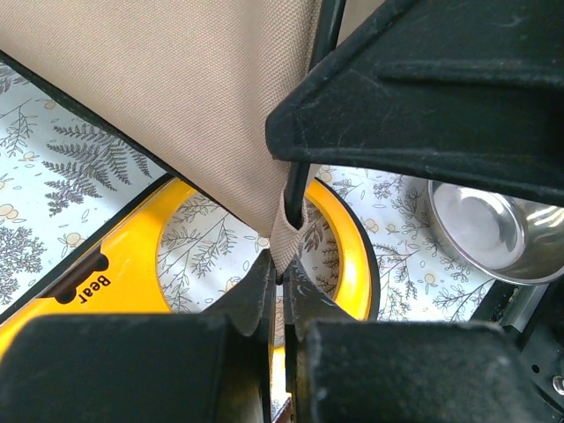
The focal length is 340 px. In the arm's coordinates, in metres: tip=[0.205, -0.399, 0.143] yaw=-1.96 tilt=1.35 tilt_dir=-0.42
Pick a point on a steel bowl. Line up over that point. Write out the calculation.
Steel bowl: at (509, 237)
Going straight down, the gripper lands at: (278, 259)
Error right in the picture ≈ 0.239 m
Error up in the picture ≈ 0.081 m
Picture right, in the arm's axes = (cos(yaw), sin(yaw)) = (cos(-1.96), sin(-1.96)) = (-0.379, -0.925)
Picture up, in the arm's axes = (-sin(yaw), cos(yaw)) = (0.925, -0.379)
Move = error right * picture right + error up * picture up = 0.239 * (-0.379, -0.925) + 0.081 * (0.925, -0.379) = (-0.016, -0.252) m
New position = tip + move = (0.205, -0.399) + (-0.016, -0.252) = (0.189, -0.651) m
Distance to move = sqrt((-0.016)^2 + (-0.252)^2) = 0.253 m
Lined up already (within 0.02 m)? 0.253 >= 0.02, so no
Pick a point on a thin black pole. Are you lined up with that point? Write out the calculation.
Thin black pole: at (298, 171)
Going straight down, the gripper lands at: (278, 259)
Error right in the picture ≈ -0.001 m
Error up in the picture ≈ 0.008 m
Picture right, in the arm's axes = (cos(yaw), sin(yaw)) = (cos(-1.96), sin(-1.96)) = (-0.379, -0.925)
Picture up, in the arm's axes = (-sin(yaw), cos(yaw)) = (0.925, -0.379)
Move = error right * picture right + error up * picture up = -0.001 * (-0.379, -0.925) + 0.008 * (0.925, -0.379) = (0.008, -0.002) m
New position = tip + move = (0.205, -0.399) + (0.008, -0.002) = (0.213, -0.401) m
Distance to move = sqrt(0.008^2 + (-0.002)^2) = 0.008 m
Lined up (within 0.02 m)? 0.008 < 0.02, so yes
